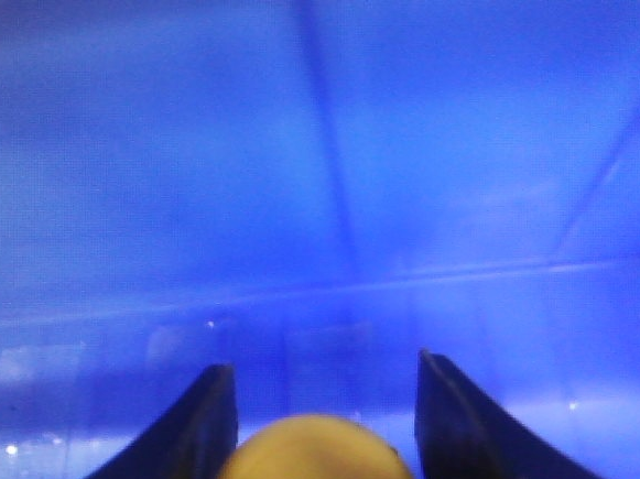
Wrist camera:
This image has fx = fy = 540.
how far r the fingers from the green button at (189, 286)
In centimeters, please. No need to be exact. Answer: The camera can't see the green button from here.
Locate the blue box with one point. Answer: (320, 166)
